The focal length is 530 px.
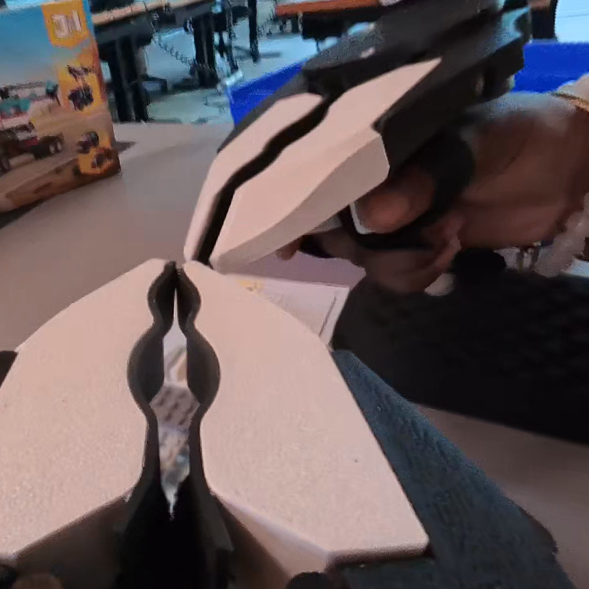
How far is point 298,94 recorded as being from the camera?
0.685ft

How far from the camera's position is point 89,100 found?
0.559 metres

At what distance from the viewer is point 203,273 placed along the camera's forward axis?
116 millimetres

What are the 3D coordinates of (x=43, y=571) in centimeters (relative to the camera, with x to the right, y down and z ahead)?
(-3.0, 3.3, 5.7)

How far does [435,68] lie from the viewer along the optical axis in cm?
17.0

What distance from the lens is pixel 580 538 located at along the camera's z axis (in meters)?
0.231

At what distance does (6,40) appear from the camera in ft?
1.552

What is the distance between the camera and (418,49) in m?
0.187

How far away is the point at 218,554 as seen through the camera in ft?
0.665

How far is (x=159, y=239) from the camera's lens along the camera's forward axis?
0.460 metres
